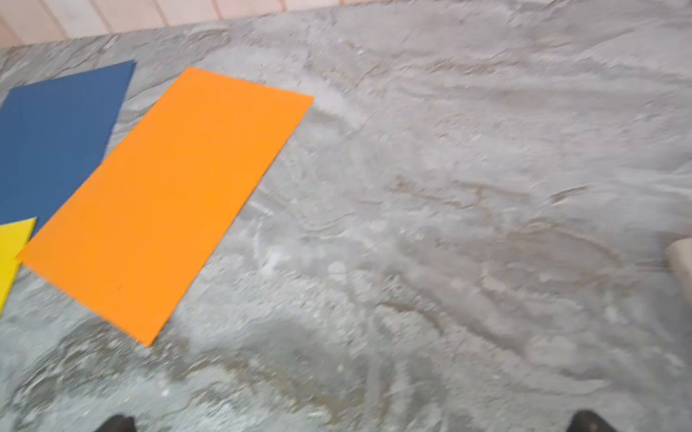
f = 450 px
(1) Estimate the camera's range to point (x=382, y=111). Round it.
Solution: Close to 35 centimeters.
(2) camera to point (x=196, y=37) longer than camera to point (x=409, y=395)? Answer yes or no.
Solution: yes
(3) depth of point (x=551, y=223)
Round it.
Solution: Approximately 27 centimeters.
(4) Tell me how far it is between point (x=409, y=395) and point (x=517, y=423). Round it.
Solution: Around 5 centimeters, point to point.
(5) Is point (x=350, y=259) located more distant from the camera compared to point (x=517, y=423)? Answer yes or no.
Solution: yes
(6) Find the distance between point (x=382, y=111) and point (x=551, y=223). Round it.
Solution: Somewhere around 15 centimeters.
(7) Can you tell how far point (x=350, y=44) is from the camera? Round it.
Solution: I'd estimate 40 centimeters.
